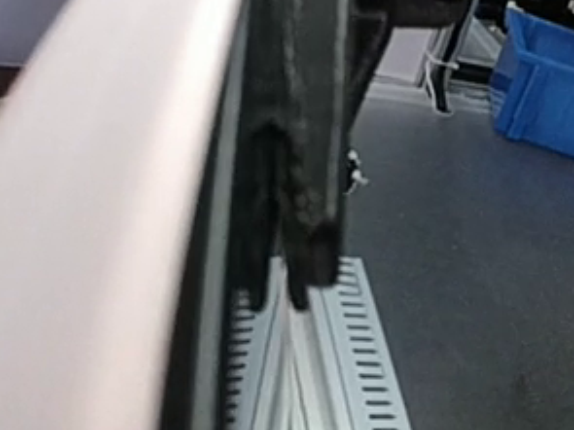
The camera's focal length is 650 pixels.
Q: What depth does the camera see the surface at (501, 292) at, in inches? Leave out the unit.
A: 20.9
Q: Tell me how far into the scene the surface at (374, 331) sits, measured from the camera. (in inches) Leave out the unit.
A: 18.5
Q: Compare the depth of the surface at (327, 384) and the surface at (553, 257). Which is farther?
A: surface at (553, 257)
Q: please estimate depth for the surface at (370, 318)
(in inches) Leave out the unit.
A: 18.9
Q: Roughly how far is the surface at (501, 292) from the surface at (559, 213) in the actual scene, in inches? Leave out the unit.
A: 6.7
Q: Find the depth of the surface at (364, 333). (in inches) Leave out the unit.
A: 18.4
